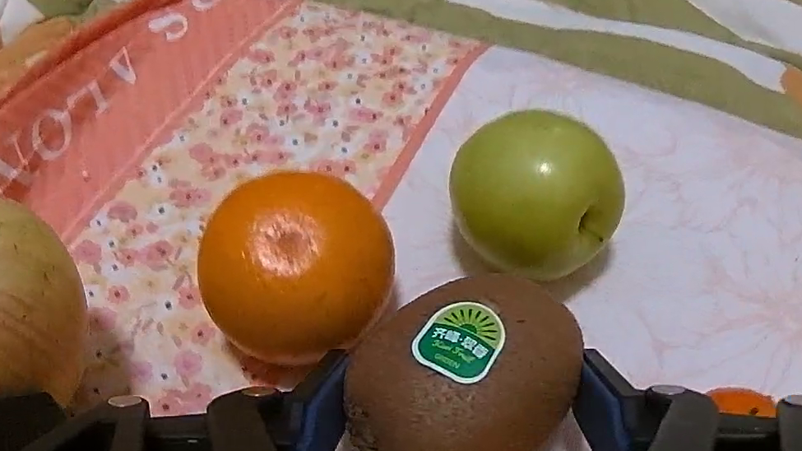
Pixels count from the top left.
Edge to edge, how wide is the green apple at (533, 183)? Maybe 55 mm.
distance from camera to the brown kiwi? The brown kiwi sits about 115 mm away.
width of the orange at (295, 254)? The orange at (295, 254): about 58 mm.
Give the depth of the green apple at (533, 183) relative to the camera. 181 mm or so.
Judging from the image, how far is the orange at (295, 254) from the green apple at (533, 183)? I get 71 mm.
